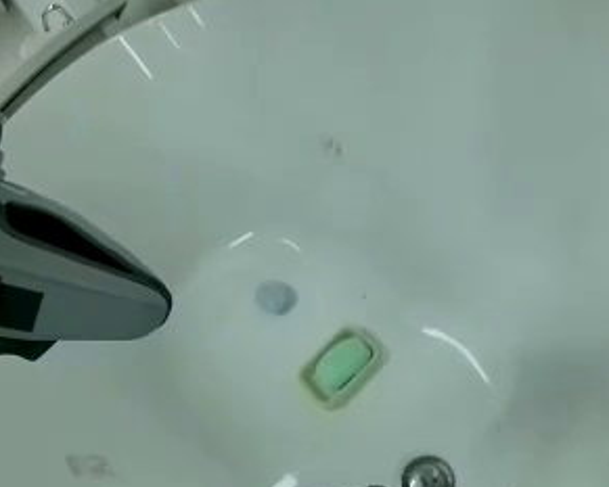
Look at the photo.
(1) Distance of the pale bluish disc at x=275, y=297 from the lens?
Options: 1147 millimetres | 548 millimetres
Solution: 548 millimetres
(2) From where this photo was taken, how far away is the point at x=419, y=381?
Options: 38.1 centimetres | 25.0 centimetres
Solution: 38.1 centimetres
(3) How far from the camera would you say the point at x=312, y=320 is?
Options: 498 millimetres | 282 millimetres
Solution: 498 millimetres
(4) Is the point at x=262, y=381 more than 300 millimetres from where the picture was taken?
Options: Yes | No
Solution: Yes
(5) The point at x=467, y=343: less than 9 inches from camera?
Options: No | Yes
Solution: No
